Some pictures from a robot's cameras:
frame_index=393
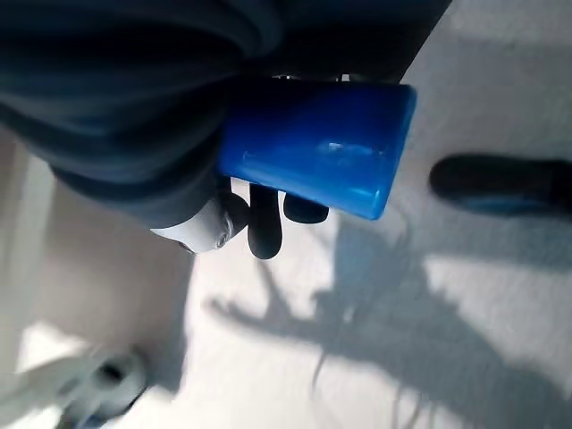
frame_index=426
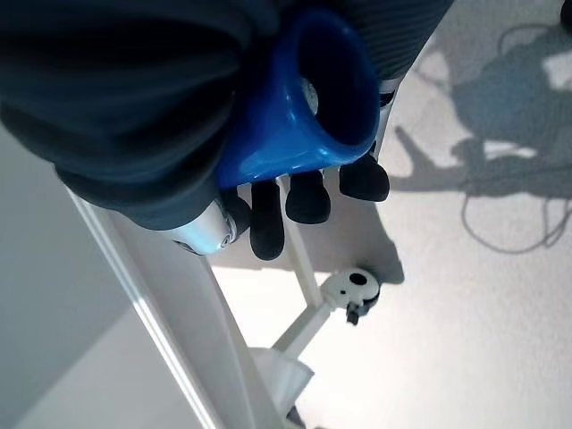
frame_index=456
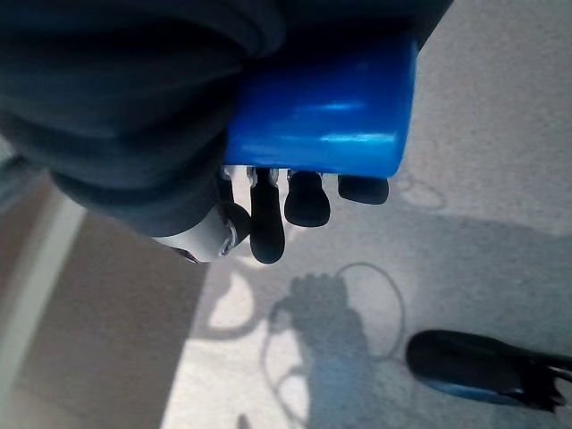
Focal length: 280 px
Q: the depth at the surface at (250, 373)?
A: 440 mm
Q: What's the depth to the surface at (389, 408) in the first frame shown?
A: 411 mm
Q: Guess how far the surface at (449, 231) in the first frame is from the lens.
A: 407 mm
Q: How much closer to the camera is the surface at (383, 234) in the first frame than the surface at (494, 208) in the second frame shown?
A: 89 mm
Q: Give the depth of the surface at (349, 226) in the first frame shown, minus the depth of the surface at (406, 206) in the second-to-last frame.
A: -162 mm
